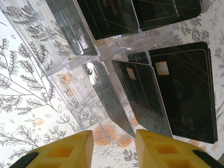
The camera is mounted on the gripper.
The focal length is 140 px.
### sideways + vertical offset from gripper axis to the chip located at 161,68
1.4 in to the right; 1.6 in up

### Vertically, in the tool's frame, how far is it from the tool tip's line to the cards located at 182,94?
0.8 in up

### In image terms, is the cards located at 182,94 left of the end effector? (yes/no)
no

### How far forward along the tool axis does the chip located at 161,68 sit relative to the gripper's fingertips?
1.0 in

